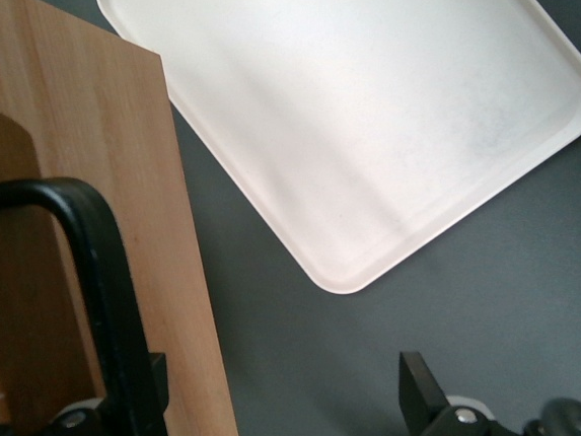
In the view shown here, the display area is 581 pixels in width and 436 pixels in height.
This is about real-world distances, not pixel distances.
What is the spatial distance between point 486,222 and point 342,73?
172 mm

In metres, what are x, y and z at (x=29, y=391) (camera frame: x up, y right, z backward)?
(-0.054, -0.080, -0.121)

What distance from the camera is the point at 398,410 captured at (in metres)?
0.364

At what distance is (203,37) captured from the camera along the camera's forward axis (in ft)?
1.174

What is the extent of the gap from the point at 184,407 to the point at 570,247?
30.2cm

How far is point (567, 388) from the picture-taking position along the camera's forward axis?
0.316 m

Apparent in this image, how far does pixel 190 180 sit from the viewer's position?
1.276 ft

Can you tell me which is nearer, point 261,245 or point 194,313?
point 194,313

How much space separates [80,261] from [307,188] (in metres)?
0.263

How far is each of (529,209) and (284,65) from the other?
236 millimetres

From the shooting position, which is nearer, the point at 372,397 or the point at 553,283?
the point at 553,283

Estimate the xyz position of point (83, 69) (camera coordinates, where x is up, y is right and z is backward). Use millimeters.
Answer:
(62, -86, -166)

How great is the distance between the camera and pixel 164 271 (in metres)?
0.192

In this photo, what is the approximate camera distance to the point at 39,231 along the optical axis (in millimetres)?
132

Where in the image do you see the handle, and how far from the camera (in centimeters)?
(92, 255), 10.1 centimeters

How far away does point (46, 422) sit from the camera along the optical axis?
12.4cm

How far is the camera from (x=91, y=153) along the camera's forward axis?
16.3 cm

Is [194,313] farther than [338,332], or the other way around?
[338,332]
